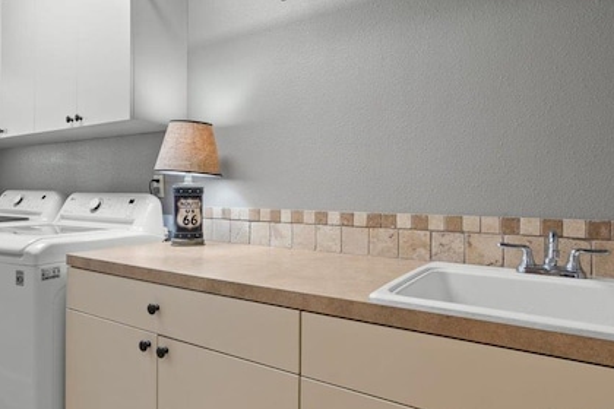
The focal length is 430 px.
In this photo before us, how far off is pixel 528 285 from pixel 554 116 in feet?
1.62

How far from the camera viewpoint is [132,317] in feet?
4.10

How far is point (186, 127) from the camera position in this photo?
171 centimetres

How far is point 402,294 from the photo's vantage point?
1.05 meters

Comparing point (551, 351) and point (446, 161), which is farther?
point (446, 161)

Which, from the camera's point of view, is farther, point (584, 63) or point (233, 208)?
point (233, 208)

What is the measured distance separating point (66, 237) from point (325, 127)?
3.47ft

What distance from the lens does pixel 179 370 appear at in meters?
1.16

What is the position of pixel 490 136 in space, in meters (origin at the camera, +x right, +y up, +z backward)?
(0.56, 0.21, -1.40)

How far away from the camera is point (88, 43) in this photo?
181 cm

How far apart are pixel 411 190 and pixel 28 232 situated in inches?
66.7

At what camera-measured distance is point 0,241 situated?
1.44 meters

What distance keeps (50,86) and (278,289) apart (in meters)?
1.75

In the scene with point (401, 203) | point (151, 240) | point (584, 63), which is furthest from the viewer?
point (151, 240)

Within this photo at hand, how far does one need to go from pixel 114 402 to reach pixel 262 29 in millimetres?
1506

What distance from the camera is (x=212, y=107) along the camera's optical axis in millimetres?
1914

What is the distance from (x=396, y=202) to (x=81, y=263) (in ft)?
3.63

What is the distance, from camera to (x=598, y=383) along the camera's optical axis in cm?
74

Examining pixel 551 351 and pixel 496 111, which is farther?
pixel 496 111

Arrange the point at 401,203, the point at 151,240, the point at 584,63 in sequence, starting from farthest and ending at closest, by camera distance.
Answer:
the point at 151,240
the point at 401,203
the point at 584,63

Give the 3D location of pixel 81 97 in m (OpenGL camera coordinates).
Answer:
(-1.05, 0.50, -1.85)

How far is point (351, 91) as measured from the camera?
1.60m

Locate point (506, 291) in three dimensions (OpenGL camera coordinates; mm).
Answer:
(533, -235, -1251)
